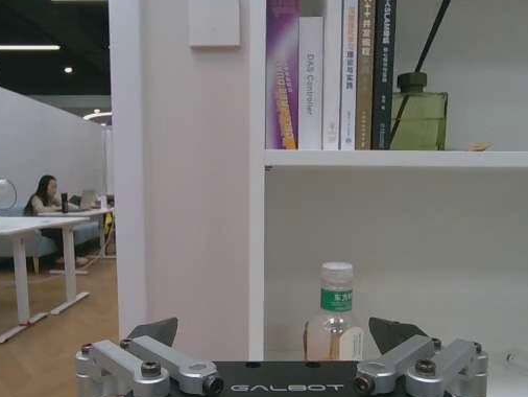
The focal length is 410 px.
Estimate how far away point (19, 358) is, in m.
2.472
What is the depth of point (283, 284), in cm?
74.2
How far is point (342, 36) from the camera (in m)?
0.513
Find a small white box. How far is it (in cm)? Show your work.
Location: (213, 8)
Edges: (189, 18), (239, 18)
Apparent size = 239 − 189 = 50 px
Physical size ≈ 8.6 cm
Distance = focal length × physical size / apparent size = 410 × 8.6 / 50 = 70.5 cm
